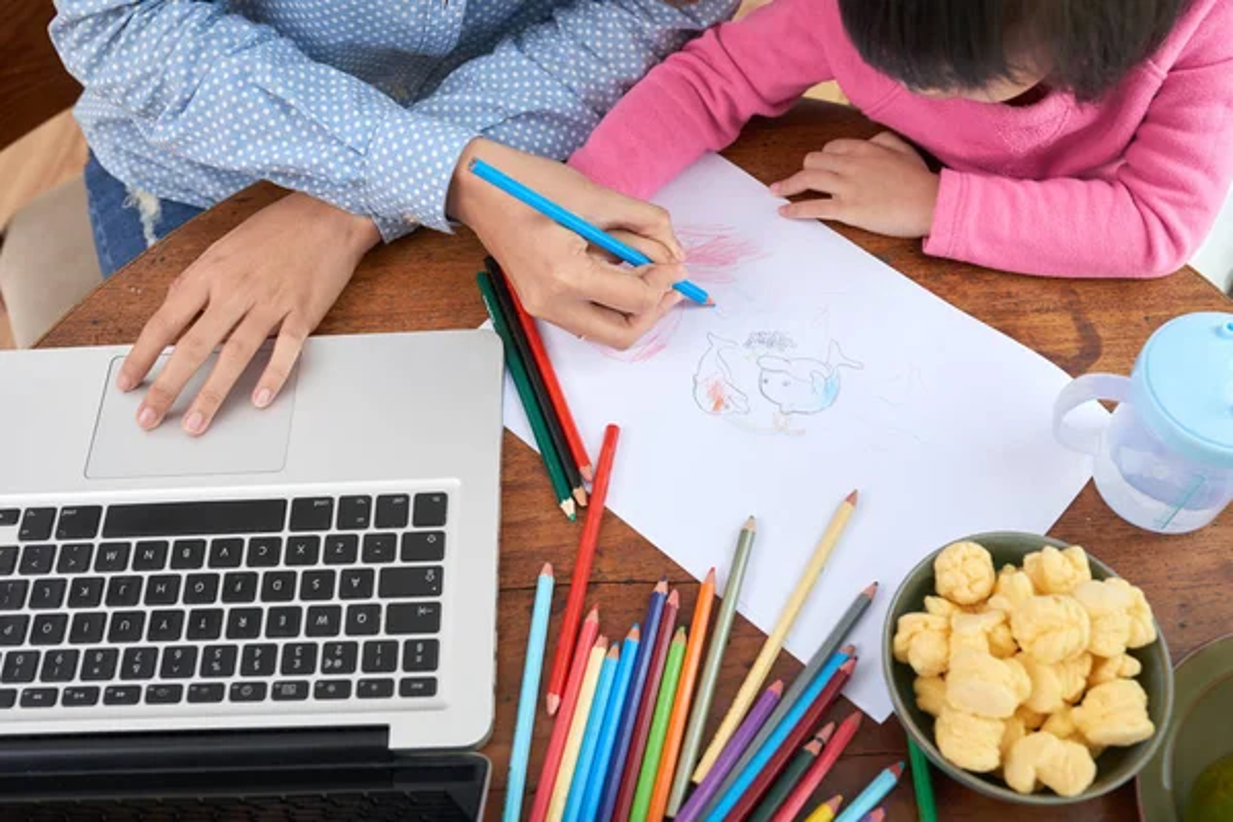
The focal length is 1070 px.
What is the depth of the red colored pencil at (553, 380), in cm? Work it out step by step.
Opposite edges: (508, 276), (591, 481)
Real size parallel to the image plane ≈ 13.4 cm
Apparent size = √((591 - 508)² + (481 - 276)²) = 221 px
Distance = focal length × real size / apparent size = 1070 × 13.4 / 221 = 64.9 cm
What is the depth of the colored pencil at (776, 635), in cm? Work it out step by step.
Opposite edges: (857, 490), (698, 784)
Real size parallel to the image plane ≈ 17.5 cm
Apparent size = √((857 - 698)² + (784 - 490)²) = 334 px
Distance = focal length × real size / apparent size = 1070 × 17.5 / 334 = 56.1 cm
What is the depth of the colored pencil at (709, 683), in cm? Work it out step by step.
Opposite edges: (751, 517), (673, 813)
Real size parallel to the image plane ≈ 15.8 cm
Apparent size = √((751 - 673)² + (813 - 517)²) = 306 px
Distance = focal length × real size / apparent size = 1070 × 15.8 / 306 = 55.2 cm
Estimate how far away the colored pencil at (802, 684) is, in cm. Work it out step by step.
Opposite edges: (877, 583), (738, 770)
Real size parallel to the image plane ≈ 12.0 cm
Apparent size = √((877 - 738)² + (770 - 583)²) = 233 px
Distance = focal length × real size / apparent size = 1070 × 12.0 / 233 = 55.1 cm
